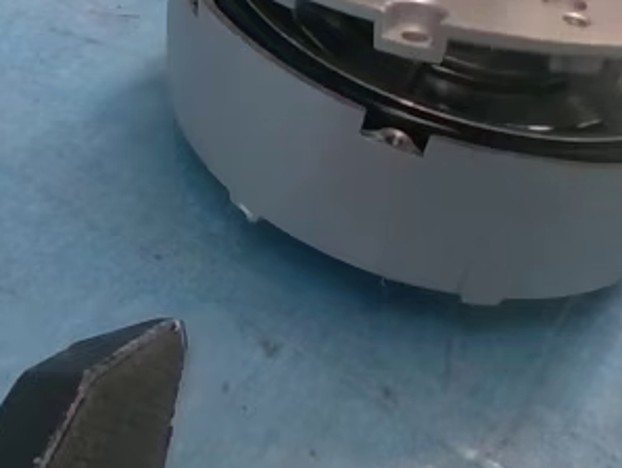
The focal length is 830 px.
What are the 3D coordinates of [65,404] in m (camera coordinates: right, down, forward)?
(-0.021, 0.015, 0.072)

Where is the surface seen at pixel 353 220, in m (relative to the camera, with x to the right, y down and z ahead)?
(0.006, -0.002, 0.109)

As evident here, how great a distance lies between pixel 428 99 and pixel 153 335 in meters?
0.04

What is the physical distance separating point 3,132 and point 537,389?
0.301ft

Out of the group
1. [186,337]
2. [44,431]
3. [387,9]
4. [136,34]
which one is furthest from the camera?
[136,34]

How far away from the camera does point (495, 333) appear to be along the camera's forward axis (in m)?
0.12

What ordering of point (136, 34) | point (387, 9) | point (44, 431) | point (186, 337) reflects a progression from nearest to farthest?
point (44, 431) < point (387, 9) < point (186, 337) < point (136, 34)

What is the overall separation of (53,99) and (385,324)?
0.224 feet

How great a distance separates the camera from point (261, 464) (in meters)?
0.10

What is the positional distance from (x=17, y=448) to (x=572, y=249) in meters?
0.07

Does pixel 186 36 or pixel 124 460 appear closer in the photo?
pixel 124 460

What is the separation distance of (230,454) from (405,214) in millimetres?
37

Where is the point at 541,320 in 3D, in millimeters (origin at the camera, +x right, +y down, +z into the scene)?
(36, 14, 127)

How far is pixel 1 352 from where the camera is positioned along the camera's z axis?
0.348 feet

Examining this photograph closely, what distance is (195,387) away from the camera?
10.7cm

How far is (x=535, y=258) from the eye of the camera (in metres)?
0.11

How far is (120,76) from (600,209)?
88mm

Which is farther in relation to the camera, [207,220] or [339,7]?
[207,220]

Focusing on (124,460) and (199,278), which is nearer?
(124,460)

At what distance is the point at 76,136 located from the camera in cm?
13.7

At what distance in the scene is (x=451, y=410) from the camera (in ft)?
0.37

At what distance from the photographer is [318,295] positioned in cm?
12.2

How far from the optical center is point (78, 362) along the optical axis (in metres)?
0.08
